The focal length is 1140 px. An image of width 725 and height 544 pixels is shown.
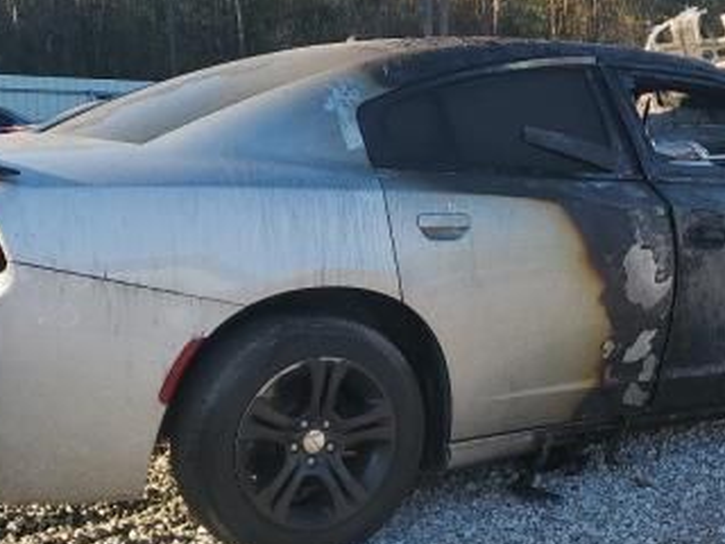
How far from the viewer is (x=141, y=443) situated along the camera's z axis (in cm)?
311

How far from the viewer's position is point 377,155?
3475 mm

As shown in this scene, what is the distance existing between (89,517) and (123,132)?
1224 mm

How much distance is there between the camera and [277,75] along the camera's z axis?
12.4ft

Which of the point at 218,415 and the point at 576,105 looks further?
the point at 576,105

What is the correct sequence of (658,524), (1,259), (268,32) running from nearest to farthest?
1. (1,259)
2. (658,524)
3. (268,32)

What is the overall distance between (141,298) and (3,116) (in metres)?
17.1

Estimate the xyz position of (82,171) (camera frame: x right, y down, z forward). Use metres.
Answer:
(-0.74, -0.27, 3.15)

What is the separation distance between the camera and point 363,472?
339 centimetres

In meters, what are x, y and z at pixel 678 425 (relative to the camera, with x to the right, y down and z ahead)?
(1.25, 0.61, 4.42)

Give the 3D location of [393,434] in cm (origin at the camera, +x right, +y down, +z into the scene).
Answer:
(9, 48, 339)

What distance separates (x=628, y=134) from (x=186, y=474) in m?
1.90

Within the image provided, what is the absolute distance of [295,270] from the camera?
322 centimetres

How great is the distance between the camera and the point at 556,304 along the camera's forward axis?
11.8 feet

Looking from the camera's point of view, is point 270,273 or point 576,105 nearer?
point 270,273

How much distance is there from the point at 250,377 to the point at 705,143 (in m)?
2.59

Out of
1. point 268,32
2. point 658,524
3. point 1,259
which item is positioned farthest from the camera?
point 268,32

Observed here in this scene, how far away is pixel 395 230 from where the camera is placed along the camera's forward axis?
3366mm

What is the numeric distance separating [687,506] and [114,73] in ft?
143

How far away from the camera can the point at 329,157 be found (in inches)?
134

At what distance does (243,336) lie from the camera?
320 cm

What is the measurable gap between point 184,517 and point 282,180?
1.17 meters

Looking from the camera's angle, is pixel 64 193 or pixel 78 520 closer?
pixel 64 193
